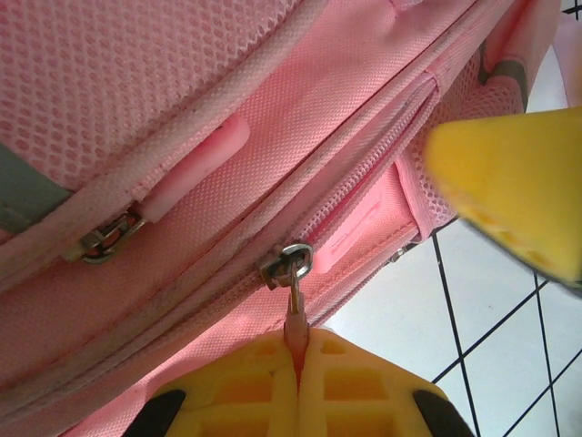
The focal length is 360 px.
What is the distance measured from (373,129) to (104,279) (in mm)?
93

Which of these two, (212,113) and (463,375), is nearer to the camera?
(212,113)

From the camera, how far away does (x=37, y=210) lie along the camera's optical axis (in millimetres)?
79

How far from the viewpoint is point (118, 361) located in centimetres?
9.7

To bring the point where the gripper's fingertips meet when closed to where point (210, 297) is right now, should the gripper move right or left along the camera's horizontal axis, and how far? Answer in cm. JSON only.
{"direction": "left", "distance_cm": 2.4}

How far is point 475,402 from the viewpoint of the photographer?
0.27 meters

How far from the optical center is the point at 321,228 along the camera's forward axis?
0.358 ft

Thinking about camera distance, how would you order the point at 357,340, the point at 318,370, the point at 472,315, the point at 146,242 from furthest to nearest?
the point at 472,315 → the point at 357,340 → the point at 146,242 → the point at 318,370

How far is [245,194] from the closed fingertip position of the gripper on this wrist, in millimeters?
45

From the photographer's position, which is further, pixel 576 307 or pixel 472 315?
pixel 576 307

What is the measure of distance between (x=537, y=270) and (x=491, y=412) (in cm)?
21.2

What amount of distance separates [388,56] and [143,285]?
10.3 centimetres

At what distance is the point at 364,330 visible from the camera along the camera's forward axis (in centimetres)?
20.7

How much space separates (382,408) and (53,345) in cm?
8.5

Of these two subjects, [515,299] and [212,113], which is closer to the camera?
[212,113]

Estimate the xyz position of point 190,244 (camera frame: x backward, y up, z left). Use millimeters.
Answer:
(-102, -7, 28)

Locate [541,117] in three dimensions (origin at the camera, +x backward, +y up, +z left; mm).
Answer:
(-110, 32, -78)

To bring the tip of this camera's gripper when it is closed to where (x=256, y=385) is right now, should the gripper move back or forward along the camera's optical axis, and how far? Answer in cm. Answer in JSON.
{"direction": "back", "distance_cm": 2.2}

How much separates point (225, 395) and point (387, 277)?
0.16 metres

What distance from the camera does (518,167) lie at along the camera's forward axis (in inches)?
4.37

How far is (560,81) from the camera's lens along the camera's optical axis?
27.7cm

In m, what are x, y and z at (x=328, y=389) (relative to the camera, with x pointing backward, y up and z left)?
(-0.070, -0.033, -0.008)

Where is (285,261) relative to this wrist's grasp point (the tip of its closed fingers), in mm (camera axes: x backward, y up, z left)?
(-8, 23, 2)

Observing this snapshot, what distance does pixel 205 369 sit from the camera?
0.233ft

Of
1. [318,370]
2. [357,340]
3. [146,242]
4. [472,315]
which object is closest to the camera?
[318,370]

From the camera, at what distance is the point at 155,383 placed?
0.396 ft
